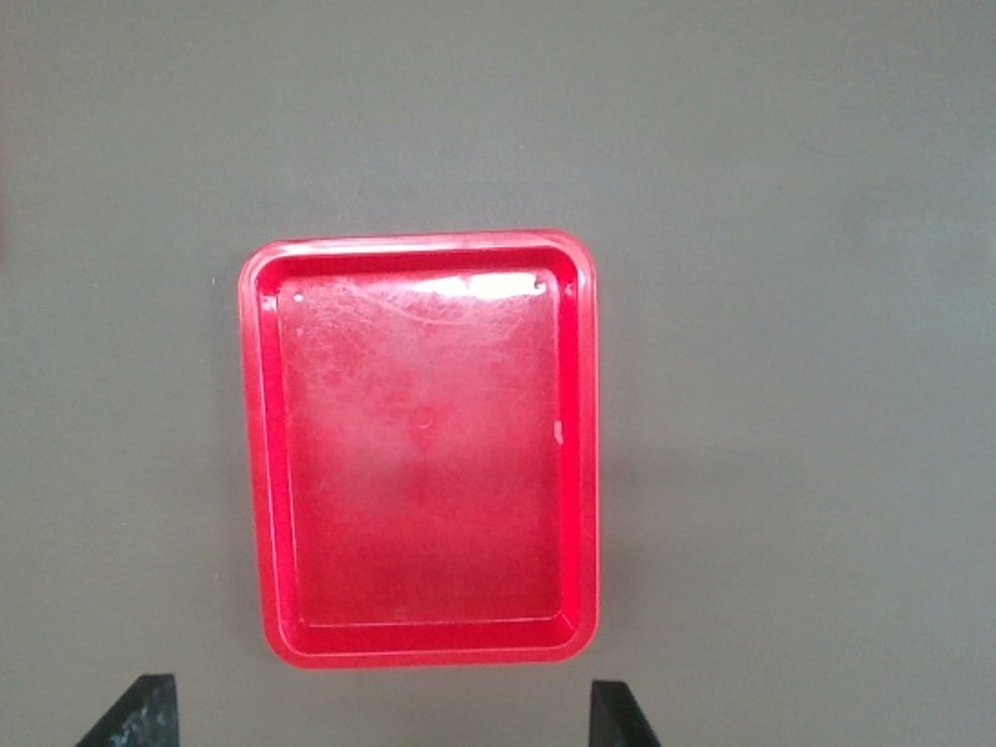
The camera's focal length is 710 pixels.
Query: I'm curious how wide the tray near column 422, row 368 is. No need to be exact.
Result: 26 cm
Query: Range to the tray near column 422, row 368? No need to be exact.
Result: 56 cm
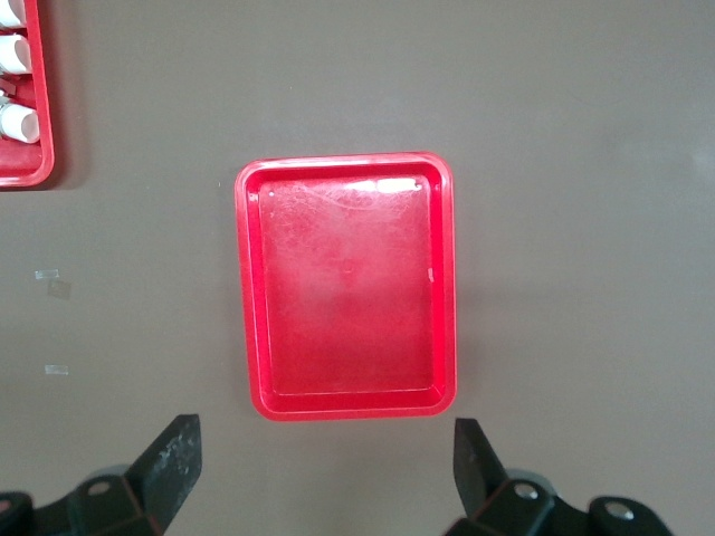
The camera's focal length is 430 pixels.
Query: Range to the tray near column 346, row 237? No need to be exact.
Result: 56 cm
